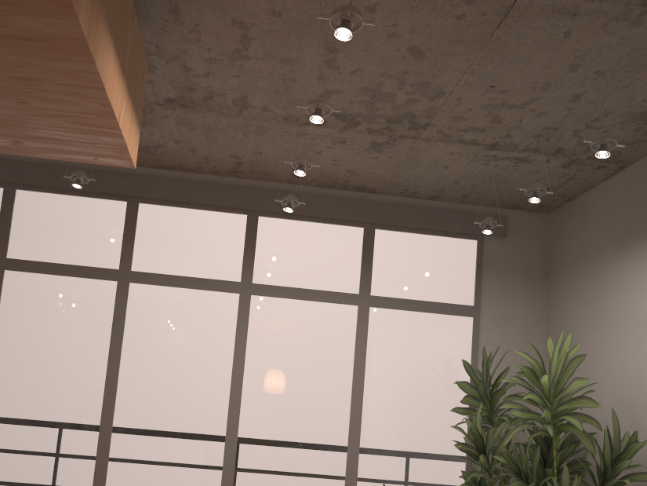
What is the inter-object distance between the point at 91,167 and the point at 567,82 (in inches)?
150

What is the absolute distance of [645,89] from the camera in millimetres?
4097

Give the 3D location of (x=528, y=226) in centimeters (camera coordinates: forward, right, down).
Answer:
(632, 182, -14)

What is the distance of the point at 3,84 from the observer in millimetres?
2767

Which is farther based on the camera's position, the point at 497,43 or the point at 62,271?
the point at 62,271

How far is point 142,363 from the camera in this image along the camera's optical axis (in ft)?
18.3

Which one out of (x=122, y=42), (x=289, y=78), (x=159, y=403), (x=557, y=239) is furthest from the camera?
(x=557, y=239)

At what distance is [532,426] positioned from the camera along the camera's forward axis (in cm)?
439

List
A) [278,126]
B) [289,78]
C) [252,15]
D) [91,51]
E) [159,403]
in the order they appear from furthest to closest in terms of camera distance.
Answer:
1. [159,403]
2. [278,126]
3. [289,78]
4. [252,15]
5. [91,51]

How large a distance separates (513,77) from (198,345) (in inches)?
125

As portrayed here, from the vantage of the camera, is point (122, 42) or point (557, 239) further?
point (557, 239)

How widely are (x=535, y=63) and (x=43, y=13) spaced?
2.62 meters

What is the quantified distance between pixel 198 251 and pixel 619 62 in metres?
3.45

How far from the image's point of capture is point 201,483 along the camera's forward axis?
541 cm

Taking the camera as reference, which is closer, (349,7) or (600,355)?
(349,7)

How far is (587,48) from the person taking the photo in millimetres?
3722

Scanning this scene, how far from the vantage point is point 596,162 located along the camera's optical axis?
5.17m

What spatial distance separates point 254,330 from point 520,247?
8.12ft

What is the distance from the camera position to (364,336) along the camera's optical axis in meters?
5.87

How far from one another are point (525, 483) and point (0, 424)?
3997 mm

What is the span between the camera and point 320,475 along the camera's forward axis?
18.2 ft

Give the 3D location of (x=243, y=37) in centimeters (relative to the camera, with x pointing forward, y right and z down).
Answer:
(384, -43, -109)

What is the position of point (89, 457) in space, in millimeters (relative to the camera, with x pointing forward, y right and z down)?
(5337, -1885, 1713)
